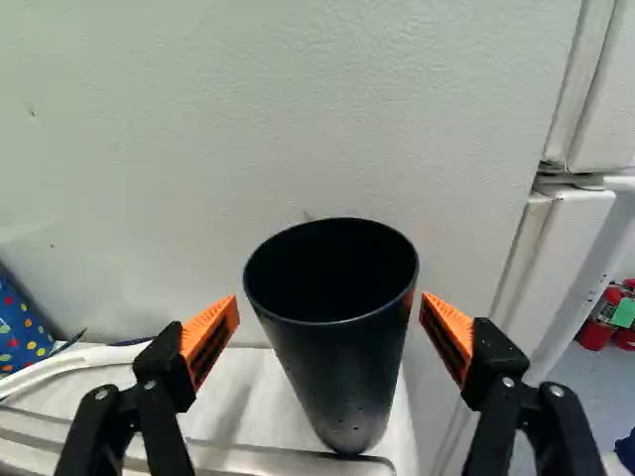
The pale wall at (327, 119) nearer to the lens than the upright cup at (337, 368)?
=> no
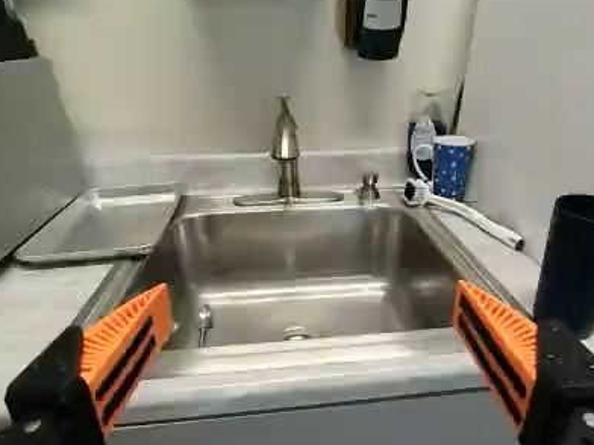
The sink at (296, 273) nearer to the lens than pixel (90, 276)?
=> no
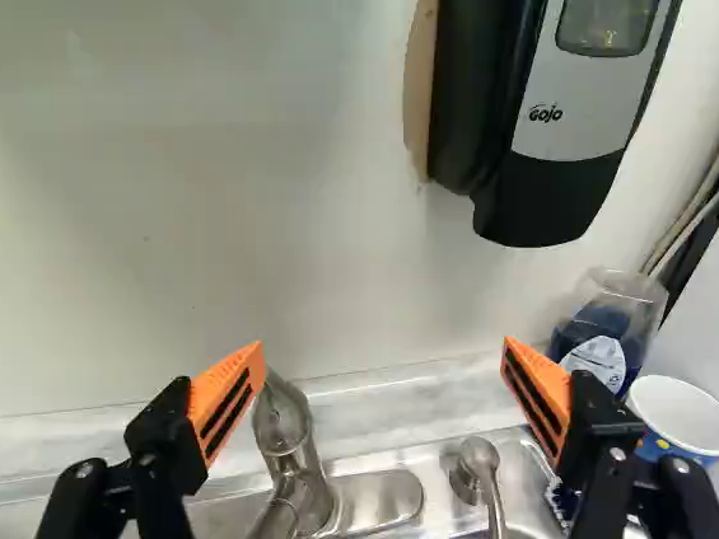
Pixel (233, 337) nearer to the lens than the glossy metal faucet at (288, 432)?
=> no
